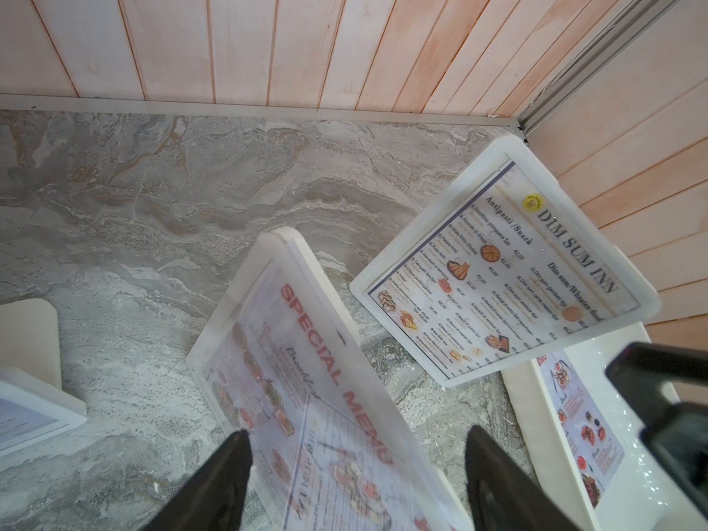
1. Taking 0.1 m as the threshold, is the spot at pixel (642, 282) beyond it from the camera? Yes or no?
Yes.
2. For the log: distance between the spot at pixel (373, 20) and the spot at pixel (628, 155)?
Measured in 3D, the distance from the spot at pixel (373, 20) to the spot at pixel (628, 155) is 0.487 m.
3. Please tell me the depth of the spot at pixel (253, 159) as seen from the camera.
From where the picture was taken, the spot at pixel (253, 159) is about 0.363 m away.
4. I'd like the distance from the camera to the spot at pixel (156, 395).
The distance from the camera to the spot at pixel (156, 395) comes out to 0.258 m.
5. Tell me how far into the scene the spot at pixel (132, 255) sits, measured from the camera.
The depth of the spot at pixel (132, 255) is 0.285 m.
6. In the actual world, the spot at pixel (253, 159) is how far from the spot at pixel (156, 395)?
In the real scene, the spot at pixel (253, 159) and the spot at pixel (156, 395) are separated by 0.254 m, point to point.
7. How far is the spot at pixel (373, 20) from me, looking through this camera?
The camera is separated from the spot at pixel (373, 20) by 0.366 m.
